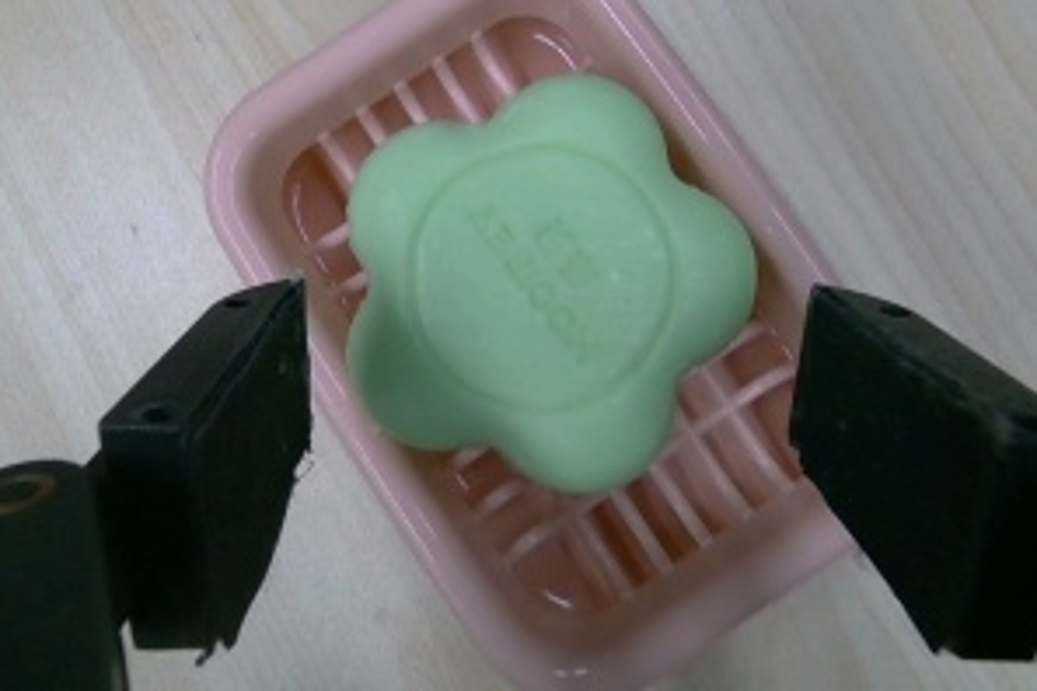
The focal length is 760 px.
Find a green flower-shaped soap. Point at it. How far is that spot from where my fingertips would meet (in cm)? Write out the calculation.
Where the fingertips would meet: pixel (537, 315), depth ≈ 11.2 cm
Green flower-shaped soap: pixel (563, 266), depth ≈ 11.2 cm
Ahead = object depth - fingertip depth = 11.2 - 11.2 = 0.0 cm
Right of the fingertips ≈ 0.4 cm
Down from the fingertips ≈ -0.7 cm
Straight-line distance = √(ahead² + right² + down²) = √(0.0² + 0.4² + (-0.7)²) = 0.8 cm
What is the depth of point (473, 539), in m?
0.133
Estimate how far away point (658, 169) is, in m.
0.114
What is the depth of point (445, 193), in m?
0.114
